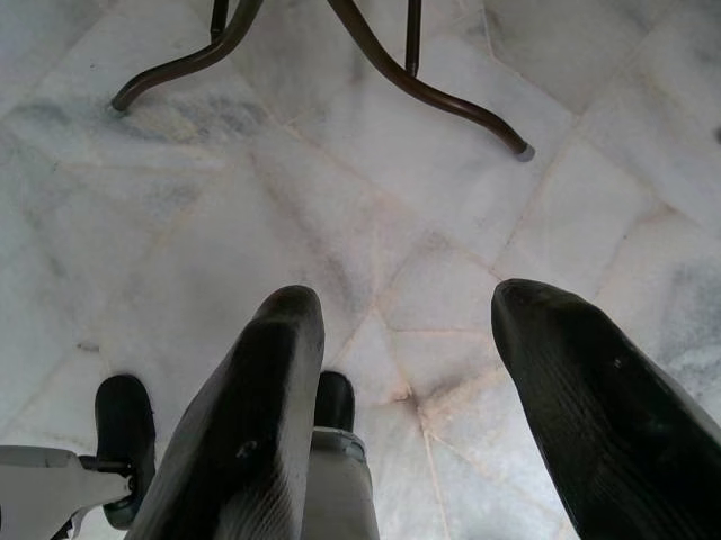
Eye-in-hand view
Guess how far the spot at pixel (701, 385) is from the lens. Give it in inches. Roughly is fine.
26 in.
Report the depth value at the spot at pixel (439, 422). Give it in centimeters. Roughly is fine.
63 cm.
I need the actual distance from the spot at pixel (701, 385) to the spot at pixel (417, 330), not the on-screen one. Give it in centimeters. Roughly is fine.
42 cm.
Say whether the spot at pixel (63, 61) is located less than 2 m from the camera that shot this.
Yes.
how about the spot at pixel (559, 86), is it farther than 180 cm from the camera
No.
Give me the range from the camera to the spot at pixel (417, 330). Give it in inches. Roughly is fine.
26 in.
